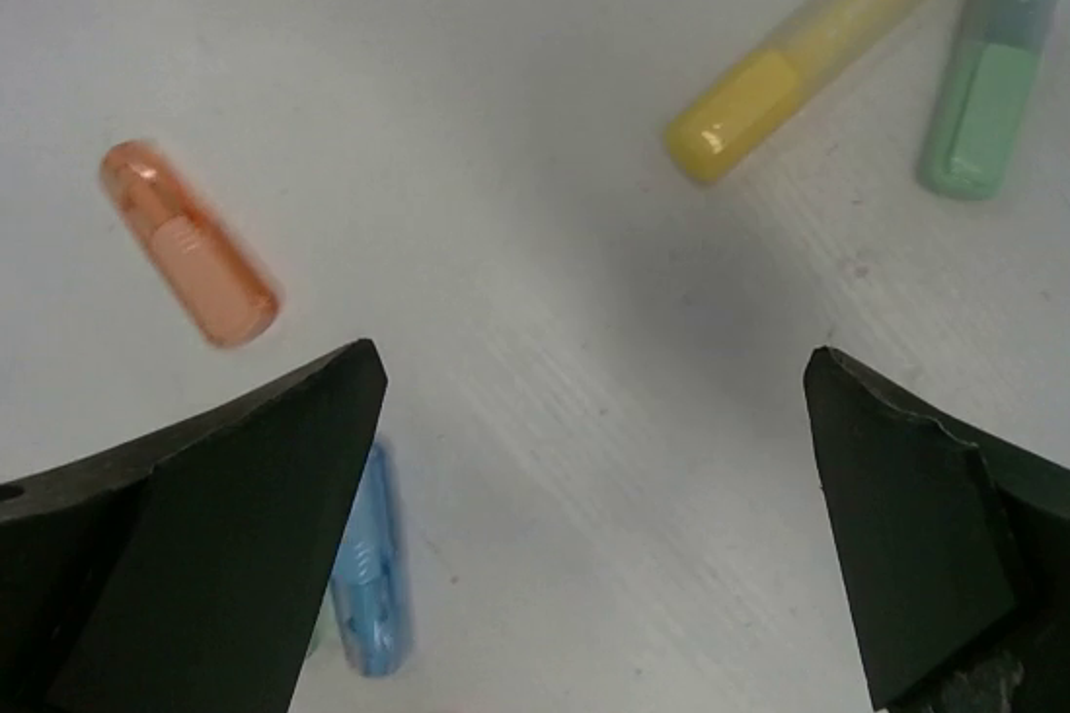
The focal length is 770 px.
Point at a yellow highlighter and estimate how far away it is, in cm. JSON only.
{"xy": [819, 30], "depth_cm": 23.6}
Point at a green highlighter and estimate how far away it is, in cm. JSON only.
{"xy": [1004, 22], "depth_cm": 22.7}
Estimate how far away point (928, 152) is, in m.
0.234
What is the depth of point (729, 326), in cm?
25.2
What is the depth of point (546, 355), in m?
0.262
